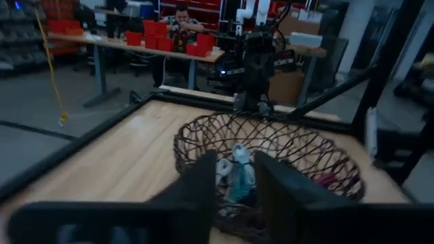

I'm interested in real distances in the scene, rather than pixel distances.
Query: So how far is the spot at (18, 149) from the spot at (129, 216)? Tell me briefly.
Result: ~2.40 m
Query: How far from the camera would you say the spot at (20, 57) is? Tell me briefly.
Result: I'd estimate 3.11 m.
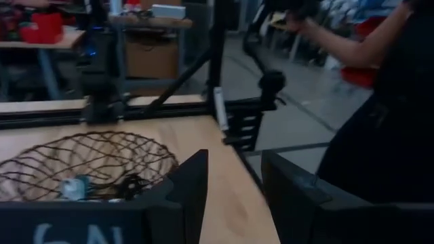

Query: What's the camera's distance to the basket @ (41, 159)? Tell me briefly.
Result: Maybe 0.53 m.
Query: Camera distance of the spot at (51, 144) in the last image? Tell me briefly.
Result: 0.58 m.
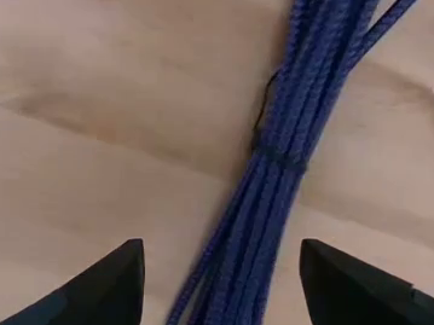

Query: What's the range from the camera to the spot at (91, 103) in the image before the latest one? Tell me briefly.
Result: 0.68 m from the camera.
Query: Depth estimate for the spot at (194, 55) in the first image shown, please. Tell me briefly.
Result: 2.09 m, roughly.
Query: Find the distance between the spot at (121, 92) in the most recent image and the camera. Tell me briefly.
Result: Roughly 0.11 m from the viewpoint.
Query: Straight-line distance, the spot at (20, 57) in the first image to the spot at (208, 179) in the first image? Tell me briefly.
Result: About 4.26 m apart.
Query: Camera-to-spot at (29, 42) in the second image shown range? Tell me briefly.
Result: It's 1.64 m away.
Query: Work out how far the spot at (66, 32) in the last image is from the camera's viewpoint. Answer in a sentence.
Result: The camera is 0.10 m from the spot at (66, 32) in the last image.
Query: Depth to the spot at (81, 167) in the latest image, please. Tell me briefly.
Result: Approximately 0.11 m.
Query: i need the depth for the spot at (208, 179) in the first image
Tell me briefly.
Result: I'd say 0.08 m.
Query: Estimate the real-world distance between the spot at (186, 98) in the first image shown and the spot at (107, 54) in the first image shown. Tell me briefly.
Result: Close to 3.29 m.
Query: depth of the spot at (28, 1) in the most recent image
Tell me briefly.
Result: Roughly 0.10 m.
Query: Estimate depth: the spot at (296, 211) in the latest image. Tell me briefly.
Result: It's 0.13 m away.
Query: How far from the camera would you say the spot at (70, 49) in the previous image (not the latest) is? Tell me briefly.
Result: Around 1.72 m.
